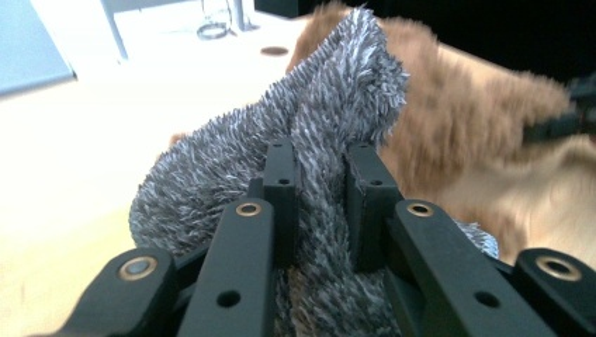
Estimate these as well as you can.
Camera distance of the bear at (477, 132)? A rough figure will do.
24 cm.
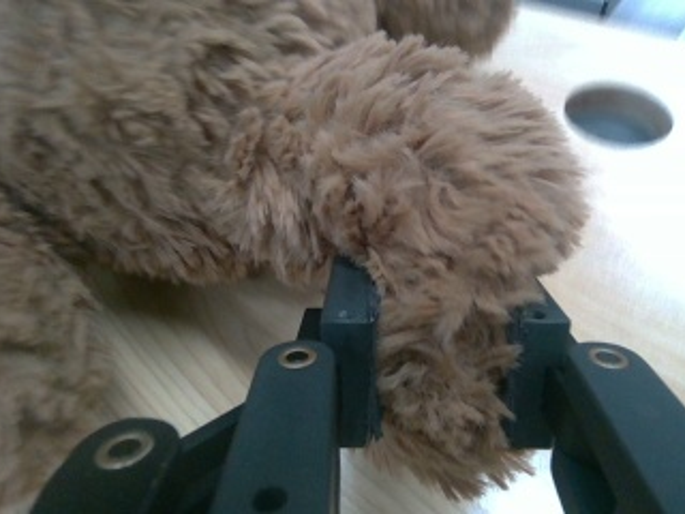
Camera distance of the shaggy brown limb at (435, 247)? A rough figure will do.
8 cm.
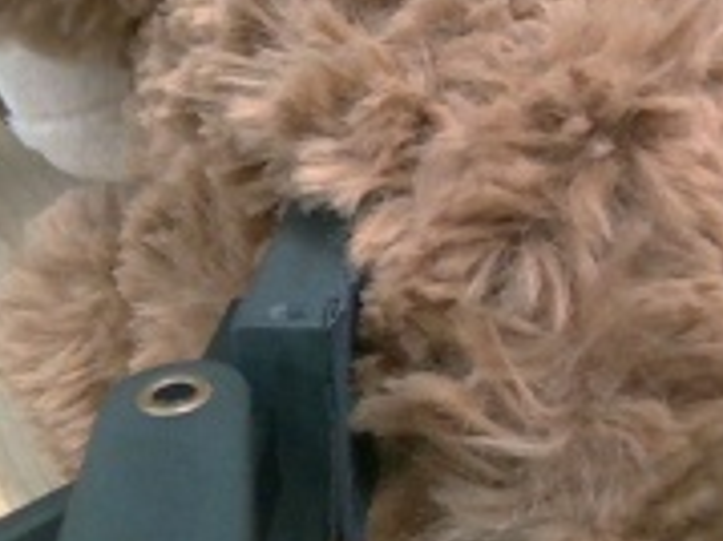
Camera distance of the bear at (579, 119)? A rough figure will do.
8 cm.
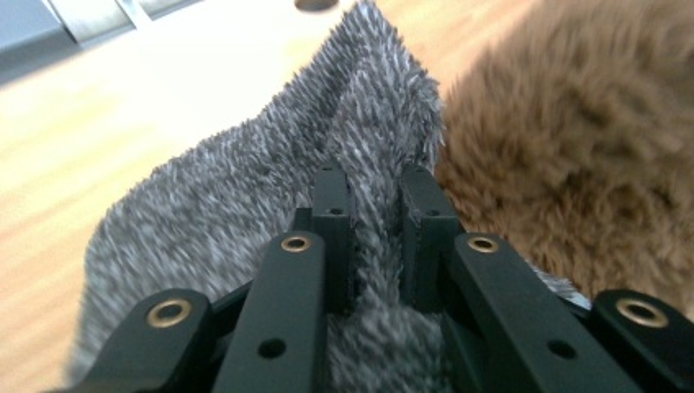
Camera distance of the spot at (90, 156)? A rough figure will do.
28 cm.
